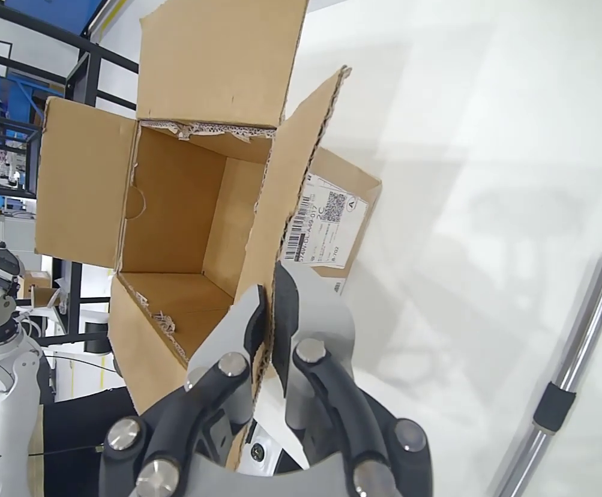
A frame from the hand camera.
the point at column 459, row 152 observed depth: 28.2 centimetres
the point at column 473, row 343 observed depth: 26.3 centimetres
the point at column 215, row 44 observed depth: 24.8 centimetres
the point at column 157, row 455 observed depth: 5.6 centimetres
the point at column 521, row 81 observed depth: 25.3 centimetres
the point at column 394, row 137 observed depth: 32.6 centimetres
